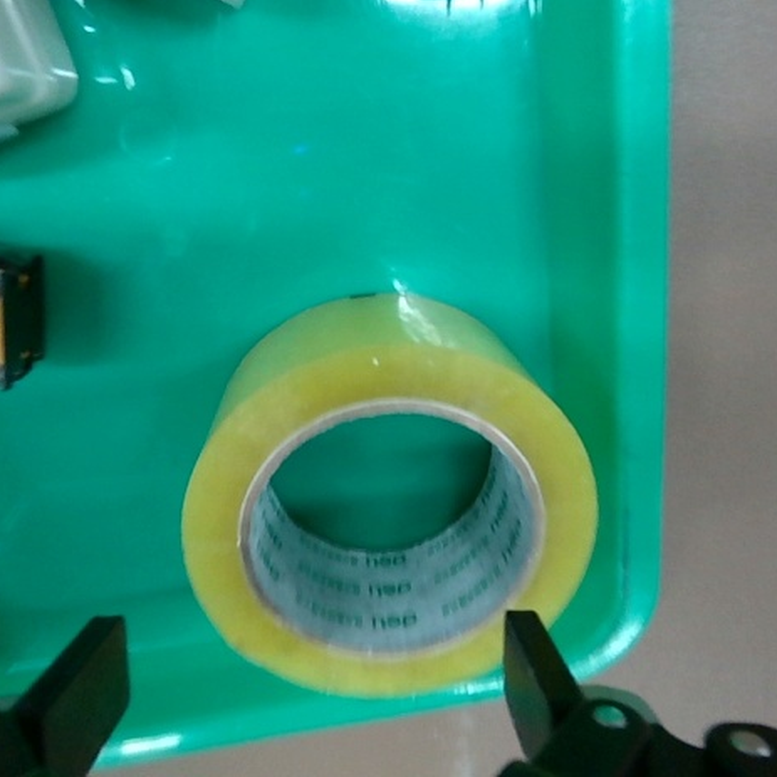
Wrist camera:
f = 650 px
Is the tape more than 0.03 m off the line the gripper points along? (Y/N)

N

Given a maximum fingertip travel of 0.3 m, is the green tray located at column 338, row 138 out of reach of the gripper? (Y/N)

N

